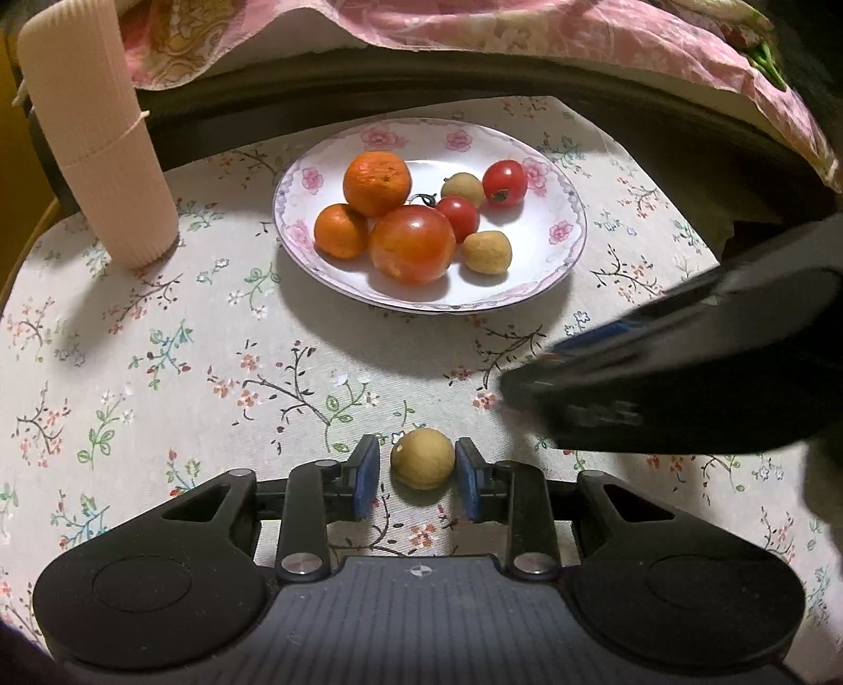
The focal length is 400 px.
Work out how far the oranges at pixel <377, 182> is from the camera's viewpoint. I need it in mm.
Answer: around 178 millimeters
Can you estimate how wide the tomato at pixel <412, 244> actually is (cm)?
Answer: around 4.2 centimeters
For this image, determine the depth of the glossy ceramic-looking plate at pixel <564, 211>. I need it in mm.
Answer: around 217 millimeters
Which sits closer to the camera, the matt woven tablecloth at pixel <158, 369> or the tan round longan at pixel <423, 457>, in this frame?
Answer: the tan round longan
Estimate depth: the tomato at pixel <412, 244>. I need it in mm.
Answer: around 178 millimeters
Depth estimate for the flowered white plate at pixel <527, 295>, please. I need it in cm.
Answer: around 17.2 centimeters
